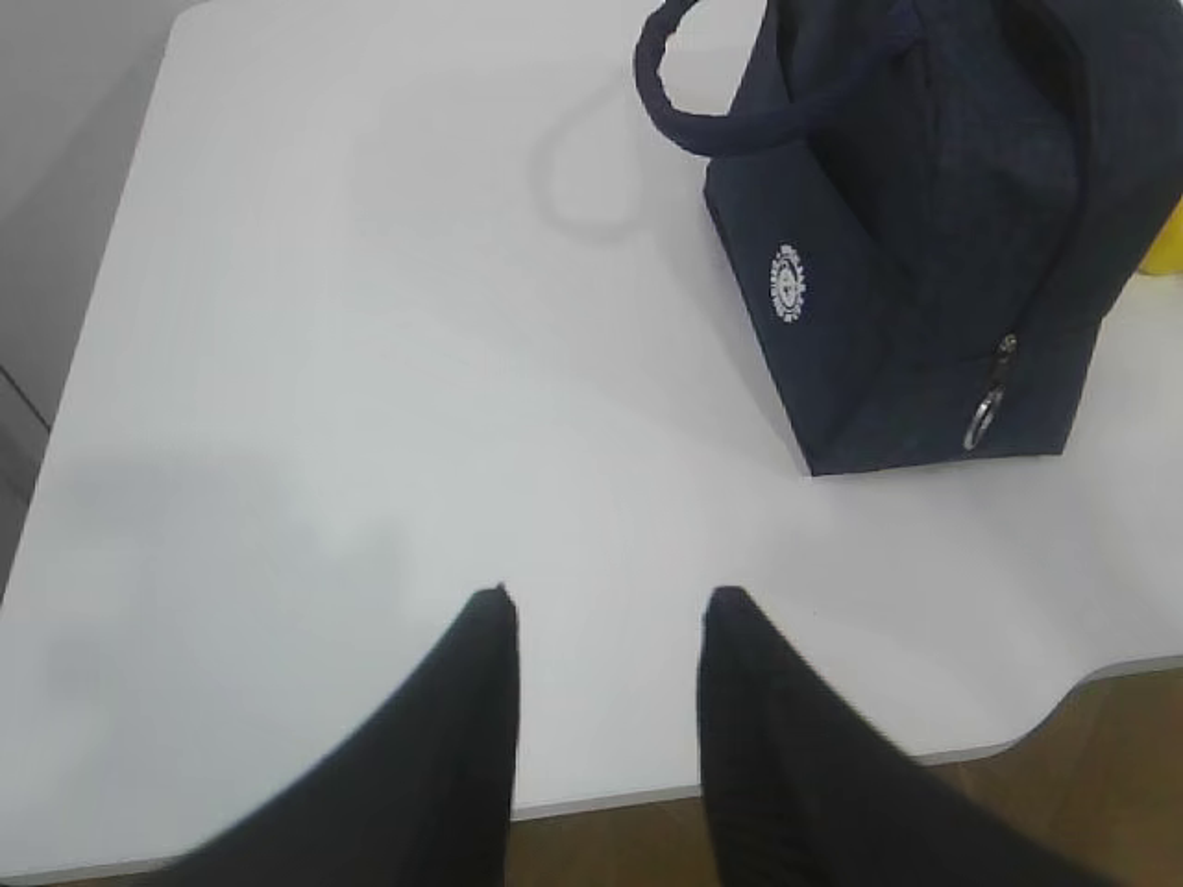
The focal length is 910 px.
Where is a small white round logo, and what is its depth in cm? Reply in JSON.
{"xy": [790, 285], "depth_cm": 42.2}
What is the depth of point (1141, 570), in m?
0.40
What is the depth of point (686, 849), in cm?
33.5
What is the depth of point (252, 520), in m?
0.41
